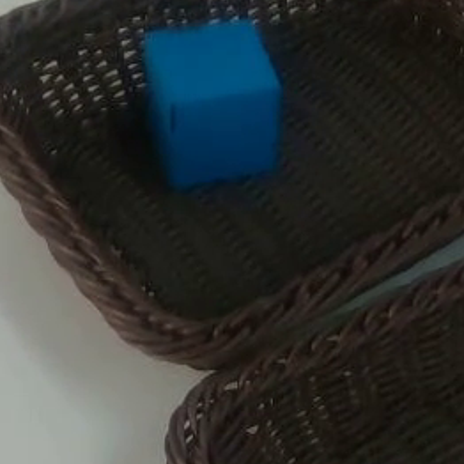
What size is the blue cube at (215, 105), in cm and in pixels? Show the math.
Physical span ≈ 6.8 cm
Edge pixels: (204, 25), (226, 180)
Apparent span = √((226 - 204)² + (180 - 25)²) = 157 px
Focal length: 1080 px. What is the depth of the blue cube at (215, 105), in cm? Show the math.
Depth = focal length × physical span / apparent span = 1080 × 6.8 / 157 = 46.8 cm
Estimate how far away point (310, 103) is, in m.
0.537
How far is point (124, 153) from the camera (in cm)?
51.0
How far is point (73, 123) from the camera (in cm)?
50.8
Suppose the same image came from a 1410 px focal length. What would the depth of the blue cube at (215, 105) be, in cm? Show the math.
Depth = focal length × physical span / apparent span = 1410 × 6.8 / 157 = 61.1 cm
